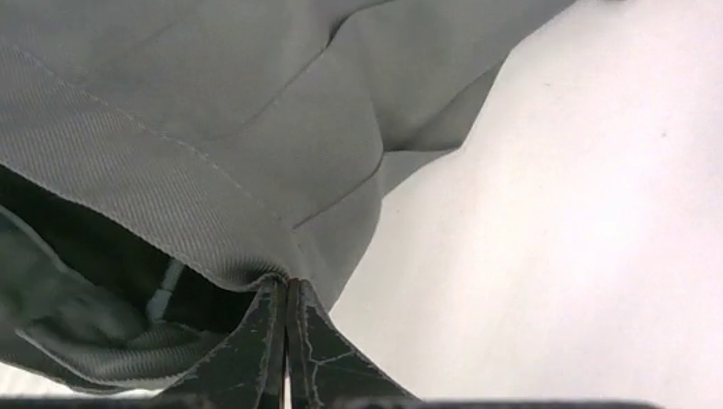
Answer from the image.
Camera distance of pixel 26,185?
19.5 cm
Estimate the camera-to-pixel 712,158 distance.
33.8 cm
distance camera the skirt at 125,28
19.5 cm
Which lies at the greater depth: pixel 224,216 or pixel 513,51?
pixel 513,51
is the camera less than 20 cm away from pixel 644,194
no
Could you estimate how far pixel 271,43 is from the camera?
21.3 cm
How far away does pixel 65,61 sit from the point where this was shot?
18.6 cm
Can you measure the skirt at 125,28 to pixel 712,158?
30.2 cm
